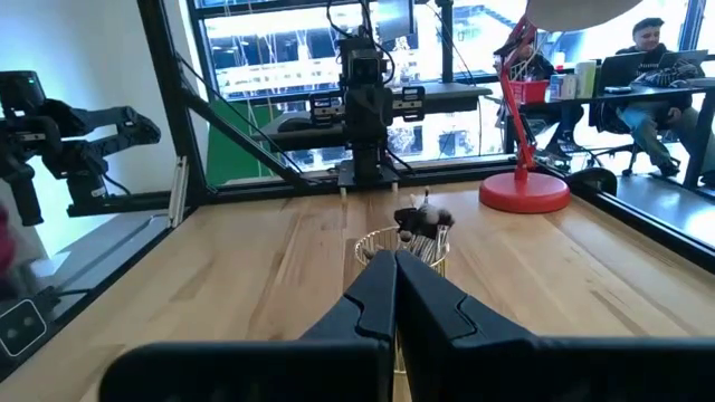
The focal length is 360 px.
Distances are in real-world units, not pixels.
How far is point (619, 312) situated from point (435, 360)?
38.5 centimetres

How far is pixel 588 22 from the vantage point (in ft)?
1.44

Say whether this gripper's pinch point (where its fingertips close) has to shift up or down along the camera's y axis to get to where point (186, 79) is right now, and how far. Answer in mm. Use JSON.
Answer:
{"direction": "up", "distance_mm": 241}

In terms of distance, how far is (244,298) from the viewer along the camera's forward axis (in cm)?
43.8

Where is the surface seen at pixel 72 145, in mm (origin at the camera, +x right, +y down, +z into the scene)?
(-578, -113, 713)

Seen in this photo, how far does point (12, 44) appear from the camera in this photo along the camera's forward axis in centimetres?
165.5

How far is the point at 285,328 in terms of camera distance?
14.94 inches

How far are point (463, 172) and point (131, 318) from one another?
67.0cm

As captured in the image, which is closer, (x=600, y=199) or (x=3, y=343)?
(x=3, y=343)

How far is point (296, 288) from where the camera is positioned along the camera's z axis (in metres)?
0.45

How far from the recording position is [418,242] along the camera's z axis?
12.25 inches

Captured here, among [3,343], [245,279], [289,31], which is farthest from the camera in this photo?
[289,31]

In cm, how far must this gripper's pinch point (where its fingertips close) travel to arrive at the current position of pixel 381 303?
3.8

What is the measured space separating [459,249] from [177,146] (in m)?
0.56

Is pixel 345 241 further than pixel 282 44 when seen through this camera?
No

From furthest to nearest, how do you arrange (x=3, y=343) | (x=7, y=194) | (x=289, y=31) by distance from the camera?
(x=289, y=31)
(x=7, y=194)
(x=3, y=343)

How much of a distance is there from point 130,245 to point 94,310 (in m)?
0.20

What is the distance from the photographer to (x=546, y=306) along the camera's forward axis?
376mm

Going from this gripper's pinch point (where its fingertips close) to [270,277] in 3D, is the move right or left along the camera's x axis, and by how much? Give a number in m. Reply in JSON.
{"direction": "left", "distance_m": 0.133}

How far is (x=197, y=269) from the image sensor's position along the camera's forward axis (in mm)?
519

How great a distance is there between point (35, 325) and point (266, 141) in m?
0.55

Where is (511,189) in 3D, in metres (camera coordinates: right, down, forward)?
(0.261, -0.024, 0.642)

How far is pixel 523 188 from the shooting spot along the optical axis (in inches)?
25.33

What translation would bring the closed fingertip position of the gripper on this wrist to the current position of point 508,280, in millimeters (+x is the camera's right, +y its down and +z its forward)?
(160, 73, 316)

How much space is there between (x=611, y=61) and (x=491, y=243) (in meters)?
3.05

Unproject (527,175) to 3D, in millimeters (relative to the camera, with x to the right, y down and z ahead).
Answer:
(317, -52, 699)

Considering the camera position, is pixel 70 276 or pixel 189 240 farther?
pixel 189 240
